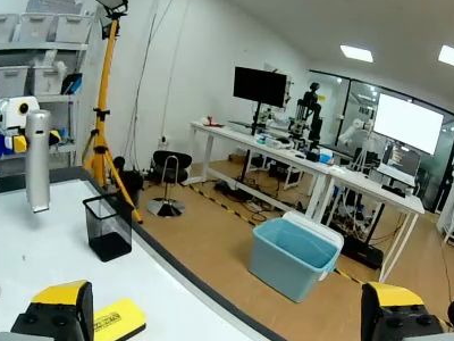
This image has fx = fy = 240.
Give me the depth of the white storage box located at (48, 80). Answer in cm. 132.0 cm.
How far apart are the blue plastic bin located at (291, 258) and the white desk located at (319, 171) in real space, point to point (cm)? 71.8 cm.
